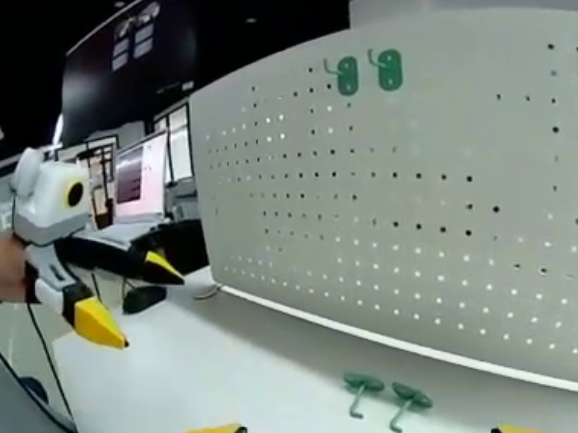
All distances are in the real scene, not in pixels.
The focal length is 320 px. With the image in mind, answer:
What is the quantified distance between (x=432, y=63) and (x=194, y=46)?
1.921 feet

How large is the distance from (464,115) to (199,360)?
415mm

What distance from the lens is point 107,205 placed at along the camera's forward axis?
4.297 metres

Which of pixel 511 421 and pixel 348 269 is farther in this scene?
pixel 348 269

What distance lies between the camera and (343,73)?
330 millimetres

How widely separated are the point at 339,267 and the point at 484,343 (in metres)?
0.194

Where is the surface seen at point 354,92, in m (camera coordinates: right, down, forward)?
(0.063, -0.136, 0.325)

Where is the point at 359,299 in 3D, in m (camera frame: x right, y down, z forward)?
(0.085, 0.101, 0.377)

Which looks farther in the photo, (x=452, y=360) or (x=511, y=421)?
(x=452, y=360)

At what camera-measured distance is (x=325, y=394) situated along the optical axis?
29.1 cm

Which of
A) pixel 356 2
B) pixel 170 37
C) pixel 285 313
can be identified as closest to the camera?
pixel 285 313

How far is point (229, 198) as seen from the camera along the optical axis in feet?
1.711

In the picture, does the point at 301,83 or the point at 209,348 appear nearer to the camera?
the point at 301,83

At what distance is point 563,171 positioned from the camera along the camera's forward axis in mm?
195

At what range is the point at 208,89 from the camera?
0.514 meters

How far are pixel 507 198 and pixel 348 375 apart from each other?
23.5cm

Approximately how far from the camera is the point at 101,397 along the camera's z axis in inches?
12.56

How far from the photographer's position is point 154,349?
1.389 ft

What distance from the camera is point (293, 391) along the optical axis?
0.995 feet

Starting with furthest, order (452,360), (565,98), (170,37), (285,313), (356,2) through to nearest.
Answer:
(356,2) → (170,37) → (285,313) → (452,360) → (565,98)

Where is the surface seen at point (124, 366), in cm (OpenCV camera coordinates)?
(-25.0, 19.4, 38.5)

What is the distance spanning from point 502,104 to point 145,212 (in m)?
0.873

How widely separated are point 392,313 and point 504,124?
241 millimetres
